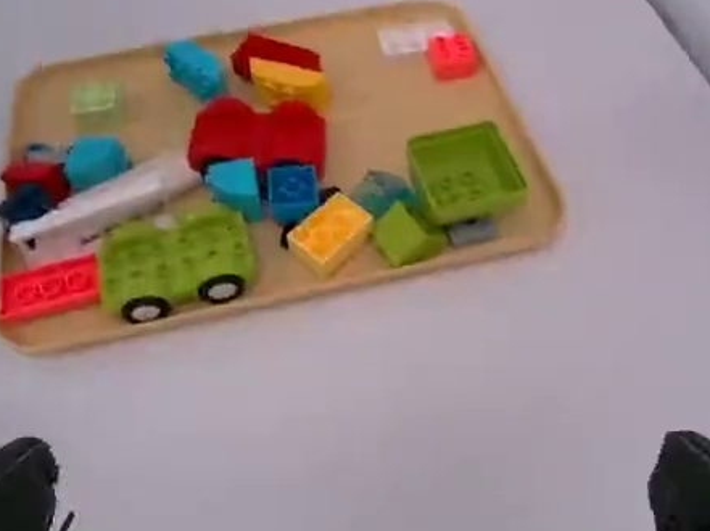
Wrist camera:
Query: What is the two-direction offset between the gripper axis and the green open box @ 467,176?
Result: Move the gripper 7.5 centimeters to the right and 7.6 centimeters down.
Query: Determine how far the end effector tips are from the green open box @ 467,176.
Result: Estimated at 35.1 centimeters.
